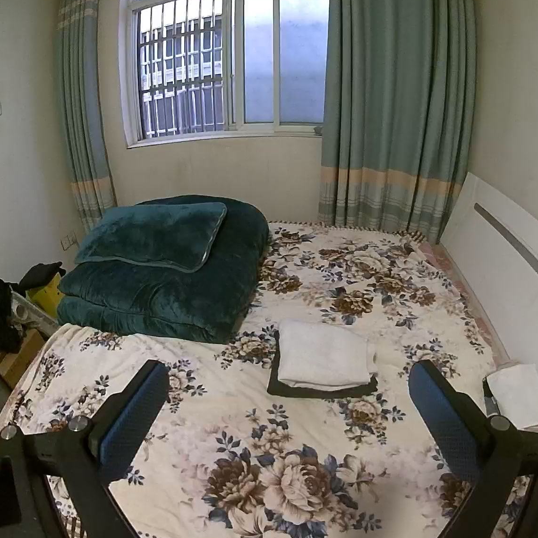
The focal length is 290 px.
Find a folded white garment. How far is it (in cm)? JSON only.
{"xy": [321, 357], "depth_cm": 76.4}
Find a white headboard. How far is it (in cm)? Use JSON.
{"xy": [536, 295], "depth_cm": 75.2}
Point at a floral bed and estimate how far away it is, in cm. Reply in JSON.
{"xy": [267, 466], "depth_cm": 56.8}
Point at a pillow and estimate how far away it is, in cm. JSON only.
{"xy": [154, 234], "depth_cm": 101.7}
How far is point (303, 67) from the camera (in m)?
1.371
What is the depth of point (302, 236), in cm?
146.1
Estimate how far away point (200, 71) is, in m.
1.422
